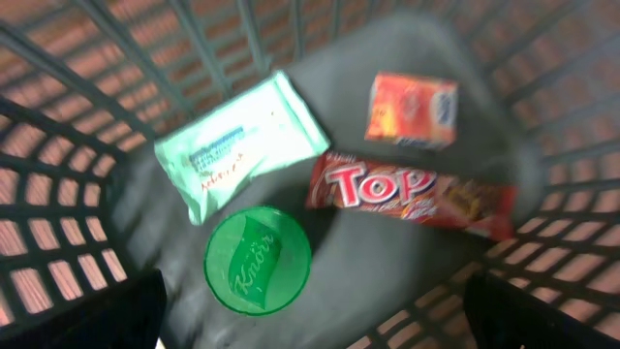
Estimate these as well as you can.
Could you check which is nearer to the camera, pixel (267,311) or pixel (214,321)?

Pixel (267,311)

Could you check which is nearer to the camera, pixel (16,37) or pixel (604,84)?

Pixel (16,37)

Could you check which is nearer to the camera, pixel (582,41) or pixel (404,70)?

Pixel (582,41)

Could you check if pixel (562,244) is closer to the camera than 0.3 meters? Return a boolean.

True

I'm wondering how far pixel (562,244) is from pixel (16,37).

0.335 meters

